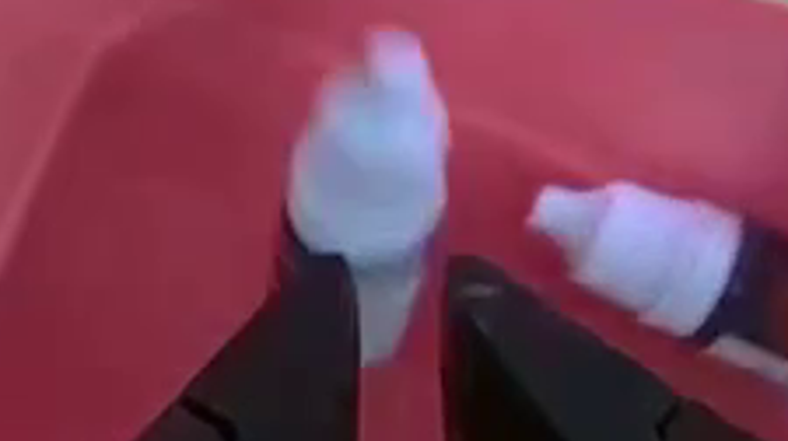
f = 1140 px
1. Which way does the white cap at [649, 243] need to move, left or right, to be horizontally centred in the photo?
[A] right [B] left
B
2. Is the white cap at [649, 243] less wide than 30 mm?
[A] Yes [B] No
A
